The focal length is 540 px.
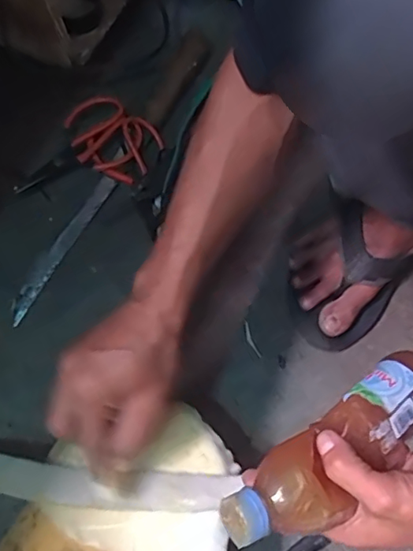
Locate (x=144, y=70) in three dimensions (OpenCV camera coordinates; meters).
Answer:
(-0.080, -0.267, 0.709)

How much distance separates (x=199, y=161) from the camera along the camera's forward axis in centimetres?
42.6

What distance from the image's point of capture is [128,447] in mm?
417

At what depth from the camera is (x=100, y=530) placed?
1.503 ft

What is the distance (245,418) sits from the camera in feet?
1.939

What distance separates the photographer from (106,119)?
0.688 meters

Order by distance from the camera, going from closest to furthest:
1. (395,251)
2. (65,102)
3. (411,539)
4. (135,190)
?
(411,539)
(395,251)
(135,190)
(65,102)

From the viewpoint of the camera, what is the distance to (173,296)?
0.409 meters

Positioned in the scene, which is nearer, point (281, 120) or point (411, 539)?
point (411, 539)

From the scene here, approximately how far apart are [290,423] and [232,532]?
240mm

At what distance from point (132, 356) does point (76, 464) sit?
0.156m

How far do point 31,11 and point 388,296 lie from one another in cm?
49.6

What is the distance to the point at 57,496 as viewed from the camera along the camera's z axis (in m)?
0.466

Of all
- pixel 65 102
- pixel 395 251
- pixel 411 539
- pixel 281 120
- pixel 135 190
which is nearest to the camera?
pixel 411 539

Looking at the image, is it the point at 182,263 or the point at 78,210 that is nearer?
the point at 182,263

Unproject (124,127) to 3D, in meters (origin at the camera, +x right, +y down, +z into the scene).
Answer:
(-0.102, -0.184, 0.680)

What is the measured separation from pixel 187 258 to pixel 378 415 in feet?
0.616

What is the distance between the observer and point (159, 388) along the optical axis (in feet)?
1.345

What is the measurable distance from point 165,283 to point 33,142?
38.0 cm

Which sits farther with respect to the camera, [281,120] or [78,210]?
[78,210]

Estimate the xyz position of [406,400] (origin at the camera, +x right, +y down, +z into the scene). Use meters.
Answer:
(0.159, 0.099, 0.429)

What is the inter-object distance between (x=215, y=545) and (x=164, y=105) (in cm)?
51.7

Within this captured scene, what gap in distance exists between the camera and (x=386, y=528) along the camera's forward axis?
0.374 meters
